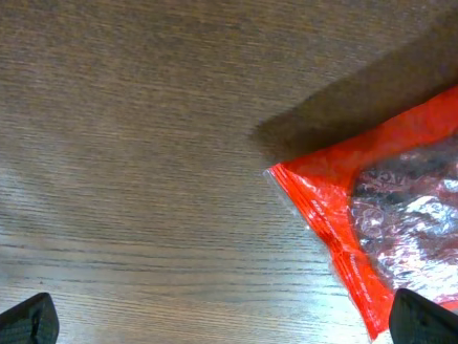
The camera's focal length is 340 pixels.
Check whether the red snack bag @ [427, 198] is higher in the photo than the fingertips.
yes
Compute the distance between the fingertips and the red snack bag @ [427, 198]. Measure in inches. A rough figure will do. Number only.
4
